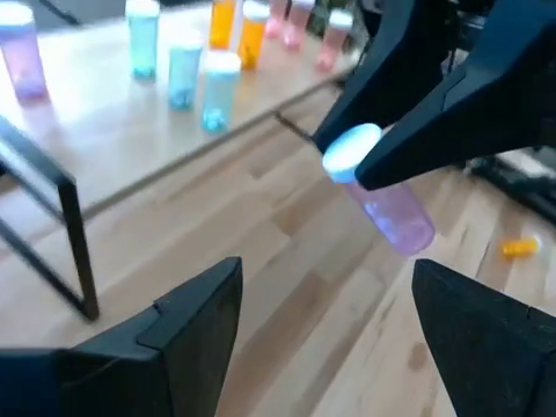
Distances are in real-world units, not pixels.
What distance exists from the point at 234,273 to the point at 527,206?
710mm

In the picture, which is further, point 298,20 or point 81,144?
point 298,20

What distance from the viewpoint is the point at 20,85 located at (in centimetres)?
29.4

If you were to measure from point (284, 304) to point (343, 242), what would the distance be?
0.406 feet

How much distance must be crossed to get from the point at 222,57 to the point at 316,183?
276mm

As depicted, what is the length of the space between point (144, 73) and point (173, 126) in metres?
0.074

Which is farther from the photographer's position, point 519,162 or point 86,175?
point 519,162

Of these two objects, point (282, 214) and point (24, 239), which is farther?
point (282, 214)

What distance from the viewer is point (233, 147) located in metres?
0.550

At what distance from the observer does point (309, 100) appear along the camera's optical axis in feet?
2.258

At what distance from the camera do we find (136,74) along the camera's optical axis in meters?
0.354

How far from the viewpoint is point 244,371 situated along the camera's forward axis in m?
0.348

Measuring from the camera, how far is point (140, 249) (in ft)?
1.330

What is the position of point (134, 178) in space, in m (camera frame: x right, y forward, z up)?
(-0.101, 0.273, 0.021)

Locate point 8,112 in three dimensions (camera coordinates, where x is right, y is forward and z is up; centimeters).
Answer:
(-19.8, 28.8, 7.1)

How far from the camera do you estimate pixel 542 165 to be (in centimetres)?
67.1

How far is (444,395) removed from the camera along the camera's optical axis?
37.6 centimetres
